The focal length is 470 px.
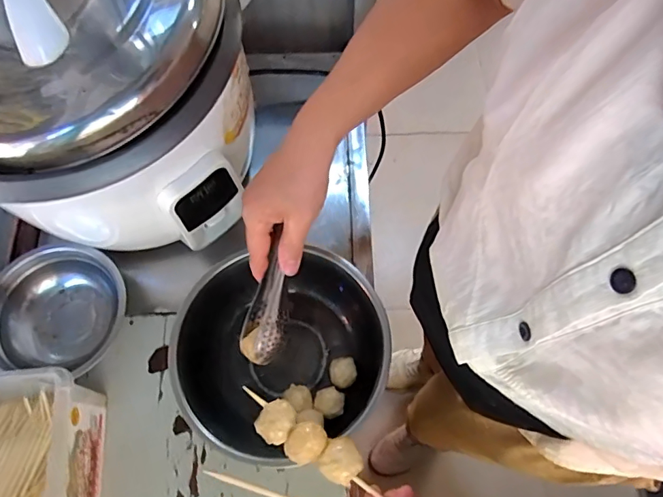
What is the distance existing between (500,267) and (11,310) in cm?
54.7

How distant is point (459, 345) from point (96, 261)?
45.0 centimetres

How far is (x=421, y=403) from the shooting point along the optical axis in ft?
2.549

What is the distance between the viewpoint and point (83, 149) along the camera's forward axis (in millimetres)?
371

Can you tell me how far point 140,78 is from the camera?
1.217 ft

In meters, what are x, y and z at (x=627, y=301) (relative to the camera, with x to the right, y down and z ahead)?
(0.140, 0.025, 0.223)

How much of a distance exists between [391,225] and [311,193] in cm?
94.0

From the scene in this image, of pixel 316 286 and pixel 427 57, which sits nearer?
pixel 427 57

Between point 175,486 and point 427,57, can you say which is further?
point 175,486

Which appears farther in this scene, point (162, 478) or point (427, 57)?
point (162, 478)

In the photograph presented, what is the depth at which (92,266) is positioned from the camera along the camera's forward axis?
580 mm

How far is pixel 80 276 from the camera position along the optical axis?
57.8 centimetres

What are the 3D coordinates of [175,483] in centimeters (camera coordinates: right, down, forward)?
(-17.0, 25.7, 51.5)

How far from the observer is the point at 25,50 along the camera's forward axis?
0.369m

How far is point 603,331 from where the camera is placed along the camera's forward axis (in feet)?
0.799

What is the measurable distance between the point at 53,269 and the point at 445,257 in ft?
1.529

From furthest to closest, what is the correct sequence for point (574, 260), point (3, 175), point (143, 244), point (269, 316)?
point (143, 244), point (269, 316), point (3, 175), point (574, 260)

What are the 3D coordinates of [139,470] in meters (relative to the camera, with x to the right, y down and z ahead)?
(-0.212, 0.245, 0.521)

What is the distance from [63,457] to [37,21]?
15.15 inches

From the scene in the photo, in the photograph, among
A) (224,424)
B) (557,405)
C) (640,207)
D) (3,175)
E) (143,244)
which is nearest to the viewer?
(640,207)

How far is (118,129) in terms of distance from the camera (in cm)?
36.9

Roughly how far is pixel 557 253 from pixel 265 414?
9.94 inches

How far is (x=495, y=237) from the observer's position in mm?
311
